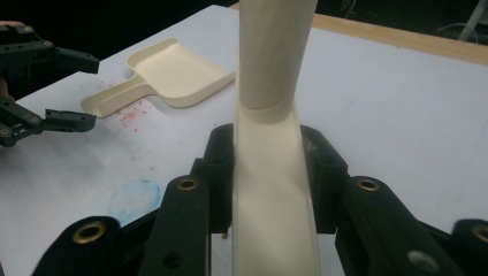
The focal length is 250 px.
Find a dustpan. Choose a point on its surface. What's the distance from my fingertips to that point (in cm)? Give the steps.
Where the fingertips would meet: at (263, 152), depth ≈ 11.2 cm
Dustpan: at (176, 76), depth ≈ 37.0 cm
Forward = object depth - fingertip depth = 37.0 - 11.2 = 25.8 cm
Right of the fingertips ≈ -10.8 cm
Down from the fingertips ≈ -9.8 cm
Distance = sqrt(forward^2 + right^2 + down^2) = sqrt(25.8^2 + (-10.8)^2 + (-9.8)^2) = 29.6 cm
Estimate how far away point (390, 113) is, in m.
0.273
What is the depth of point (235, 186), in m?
0.085
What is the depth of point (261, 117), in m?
0.102
